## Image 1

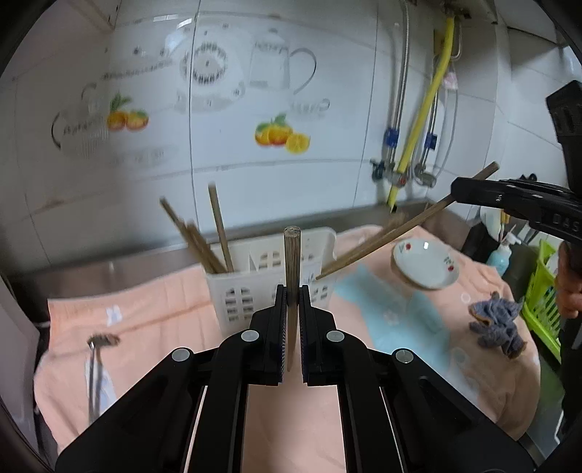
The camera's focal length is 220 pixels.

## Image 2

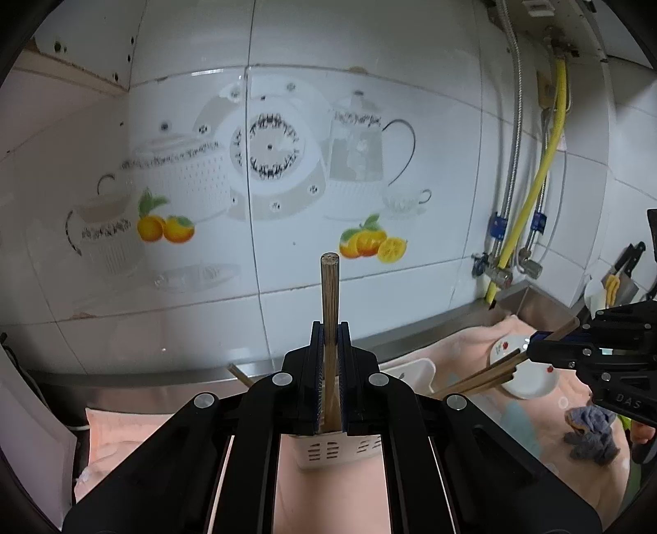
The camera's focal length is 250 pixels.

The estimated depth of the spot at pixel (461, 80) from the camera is 25 centimeters.
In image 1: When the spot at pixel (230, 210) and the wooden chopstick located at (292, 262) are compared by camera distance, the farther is the spot at pixel (230, 210).
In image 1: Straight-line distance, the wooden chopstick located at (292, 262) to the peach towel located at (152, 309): 33 centimeters.
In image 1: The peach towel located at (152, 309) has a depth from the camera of 31 centimeters.
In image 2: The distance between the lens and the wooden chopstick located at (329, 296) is 11 centimeters.
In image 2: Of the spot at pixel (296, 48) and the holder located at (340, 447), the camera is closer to the spot at pixel (296, 48).
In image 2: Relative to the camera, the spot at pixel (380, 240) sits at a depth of 32 centimeters.
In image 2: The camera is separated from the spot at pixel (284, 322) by 32 centimeters.
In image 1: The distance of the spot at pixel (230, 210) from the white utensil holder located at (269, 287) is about 16 centimeters.
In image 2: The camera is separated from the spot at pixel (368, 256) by 32 centimeters.
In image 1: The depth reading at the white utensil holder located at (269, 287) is 28 centimeters.
